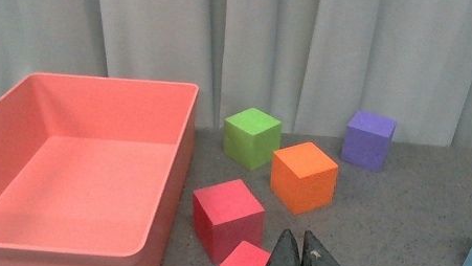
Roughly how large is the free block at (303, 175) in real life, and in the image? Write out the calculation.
True size ≈ 8.4 cm
Edges: (294, 145), (314, 207)
Apparent size = √((314 − 294)² + (207 − 145)²) = 65 px
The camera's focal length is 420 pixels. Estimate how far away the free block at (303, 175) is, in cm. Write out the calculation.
Distance = focal length × true size / apparent size = 420 × 8.4 / 65 = 54.3 cm
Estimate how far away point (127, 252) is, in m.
0.323
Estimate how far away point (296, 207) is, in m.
0.525
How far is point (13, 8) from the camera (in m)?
0.636
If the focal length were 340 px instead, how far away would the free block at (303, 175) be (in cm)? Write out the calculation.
Distance = focal length × true size / apparent size = 340 × 8.4 / 65 = 43.9 cm
